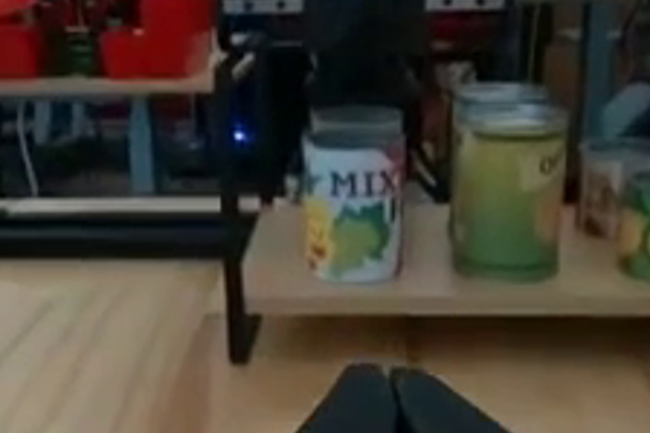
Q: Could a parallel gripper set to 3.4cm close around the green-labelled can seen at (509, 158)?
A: No.
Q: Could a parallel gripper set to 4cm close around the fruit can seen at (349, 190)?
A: No.
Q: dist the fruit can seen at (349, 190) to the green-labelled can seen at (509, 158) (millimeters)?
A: That's roughly 98mm.
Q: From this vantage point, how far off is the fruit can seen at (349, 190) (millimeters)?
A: Approximately 576mm.
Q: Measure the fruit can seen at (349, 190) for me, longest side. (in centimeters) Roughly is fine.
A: It's 10cm long.
